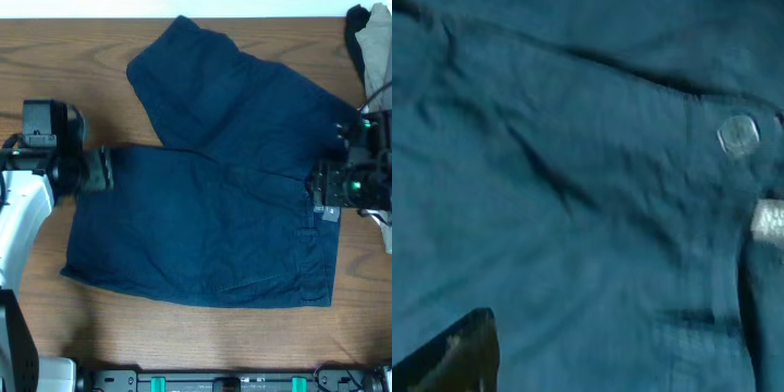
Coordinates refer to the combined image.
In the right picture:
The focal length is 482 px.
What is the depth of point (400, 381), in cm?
6.7
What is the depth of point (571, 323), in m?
0.25
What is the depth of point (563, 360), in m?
0.26
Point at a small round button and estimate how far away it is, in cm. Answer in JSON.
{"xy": [737, 133], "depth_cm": 23.0}
